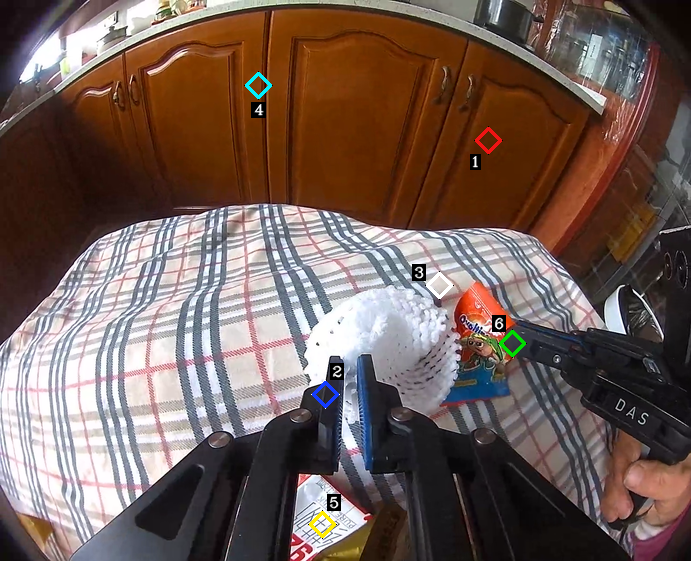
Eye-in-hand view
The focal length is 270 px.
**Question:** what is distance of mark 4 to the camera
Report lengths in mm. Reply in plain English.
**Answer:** 471 millimetres from the camera.

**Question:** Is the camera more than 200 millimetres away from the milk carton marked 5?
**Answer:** No.

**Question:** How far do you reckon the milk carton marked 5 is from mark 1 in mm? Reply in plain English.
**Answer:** My estimate is 814 millimetres.

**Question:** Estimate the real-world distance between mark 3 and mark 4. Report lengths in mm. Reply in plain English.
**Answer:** That's roughly 636 millimetres.

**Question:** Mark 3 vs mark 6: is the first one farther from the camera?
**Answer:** Yes.

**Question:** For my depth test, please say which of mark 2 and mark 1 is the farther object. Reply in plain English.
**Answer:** Mark 1 is further.

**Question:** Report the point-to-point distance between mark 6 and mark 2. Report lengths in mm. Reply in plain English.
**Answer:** Close to 118 millimetres.

